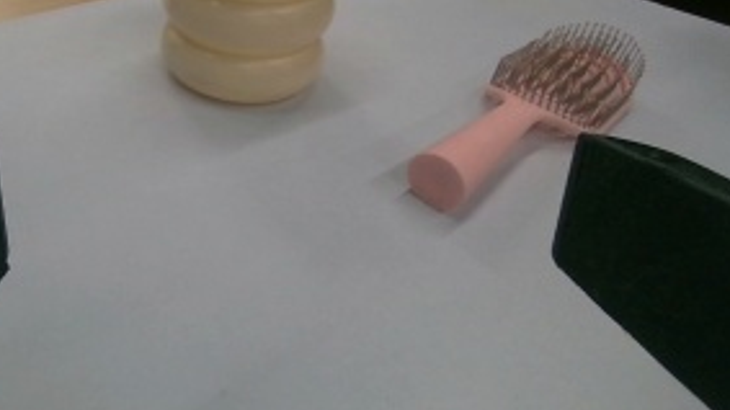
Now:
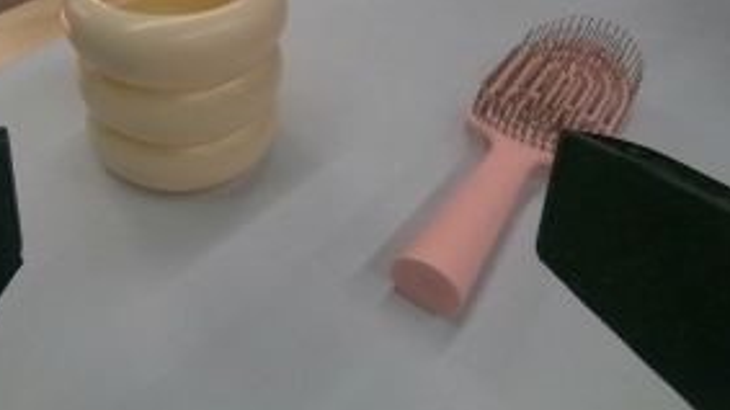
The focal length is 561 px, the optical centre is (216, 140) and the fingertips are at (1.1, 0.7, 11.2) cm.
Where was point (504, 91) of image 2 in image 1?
[519, 66]
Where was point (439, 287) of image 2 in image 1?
[449, 181]
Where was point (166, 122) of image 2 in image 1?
[231, 30]
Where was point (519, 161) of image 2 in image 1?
[527, 114]
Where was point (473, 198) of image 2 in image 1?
[484, 127]
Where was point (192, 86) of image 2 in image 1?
[259, 0]
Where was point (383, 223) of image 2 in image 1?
[403, 148]
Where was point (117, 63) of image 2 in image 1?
out of view
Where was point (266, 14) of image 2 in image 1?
out of view
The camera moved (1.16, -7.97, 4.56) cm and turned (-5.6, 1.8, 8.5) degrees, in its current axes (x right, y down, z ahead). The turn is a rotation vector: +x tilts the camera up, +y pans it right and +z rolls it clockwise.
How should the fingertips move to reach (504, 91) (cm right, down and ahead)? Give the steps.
In image 1: (519, 66)
Lens distortion: small
Corrected for the turn = (519, 66) rotated by (5.6, -1.8, -8.5) degrees = (485, -32)
Disparity in y = -32 - 91 = -123 px
Pixels from centre = -32 - 140 = -172 px
Depth = (focal length · move down - pixels from centre · move ahead) / disparity = (561 · (-7.97) - (-172) · 4.56) / (-123) = (-4471.17 - (-784.32)) / (-123) = -3686.85 / (-123) = 30.0 cm
Right of the camera = (x - centre x) · depth / focal length = (504 - 216) · 30.0 / 561 = 15.4 cm
Down from the camera = (y - centre y) · depth / focal length = (91 - 140) · 30.0 / 561 = -2.6 cm
From the fingertips = (right, down, depth) - fingertips = (15.4, -2.6, 30.0) - (1.1, 0.7, 11.2) = (14.3, -3.3, 18.8) cm
If I closed now, would that point be between the fingertips? no
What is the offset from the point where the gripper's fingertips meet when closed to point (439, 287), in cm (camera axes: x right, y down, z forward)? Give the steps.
In image 1: (449, 181)
Lens distortion: small
Corrected for the turn = (449, 181) rotated by (5.6, -1.8, -8.5) degrees = (428, 93)
Disparity in y = 93 - 287 = -194 px
Pixels from centre = 93 - 140 = -47 px
Depth = (focal length · move down - pixels from centre · move ahead) / disparity = (561 · (-7.97) - (-47) · 4.56) / (-194) = (-4471.17 - (-214.32)) / (-194) = -4256.85 / (-194) = 21.9 cm
Right of the camera = (x - centre x) · depth / focal length = (439 - 216) · 21.9 / 561 = 8.7 cm
Down from the camera = (y - centre y) · depth / focal length = (287 - 140) · 21.9 / 561 = 5.7 cm
From the fingertips = (right, down, depth) - fingertips = (8.7, 5.7, 21.9) - (1.1, 0.7, 11.2) = (7.6, 5.0, 10.7) cm
If I closed now, would that point be between the fingertips? no
